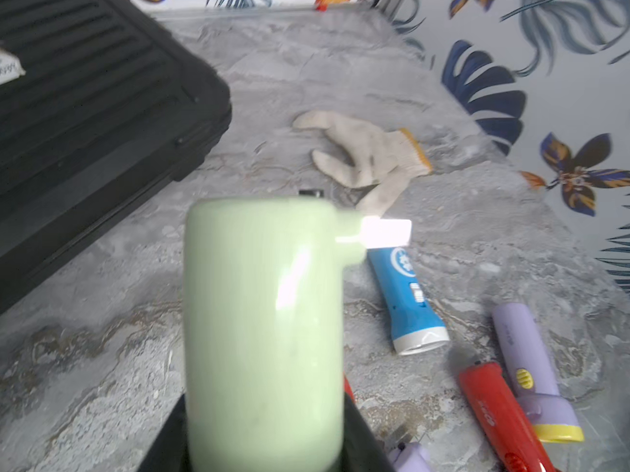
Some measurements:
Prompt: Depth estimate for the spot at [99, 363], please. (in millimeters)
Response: 220 millimetres.

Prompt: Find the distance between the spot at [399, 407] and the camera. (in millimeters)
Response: 311 millimetres.

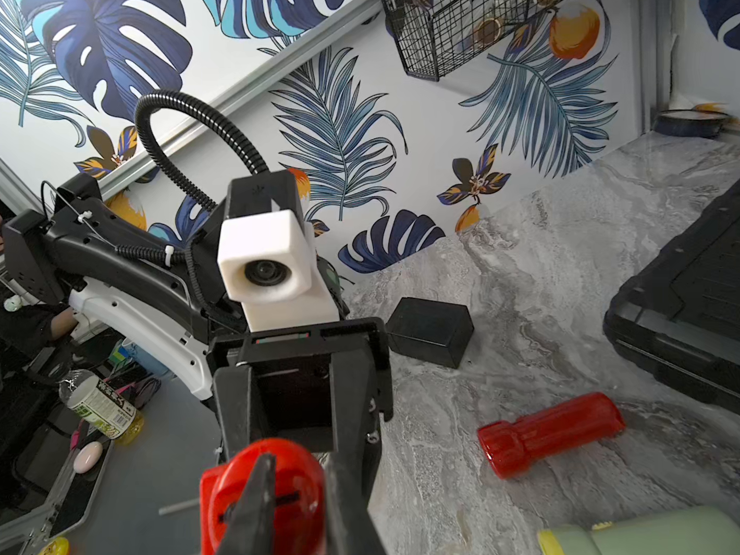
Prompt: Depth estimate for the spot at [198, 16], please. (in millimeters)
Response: 486 millimetres.

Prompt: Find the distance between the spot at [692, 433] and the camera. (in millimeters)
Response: 366 millimetres.

